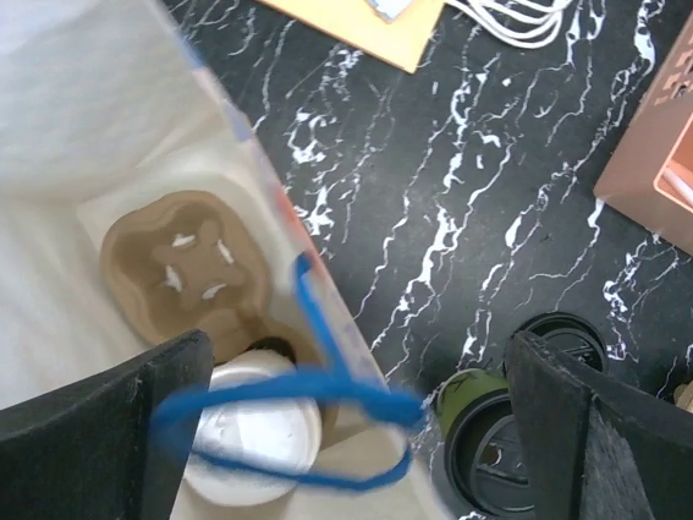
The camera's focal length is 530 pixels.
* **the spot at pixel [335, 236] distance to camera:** 433 mm
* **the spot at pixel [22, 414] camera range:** 90 mm
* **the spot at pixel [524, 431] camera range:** 123 mm
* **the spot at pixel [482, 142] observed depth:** 430 mm
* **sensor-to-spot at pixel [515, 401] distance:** 132 mm
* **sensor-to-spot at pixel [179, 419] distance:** 126 mm
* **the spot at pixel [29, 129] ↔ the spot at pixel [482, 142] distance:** 316 mm
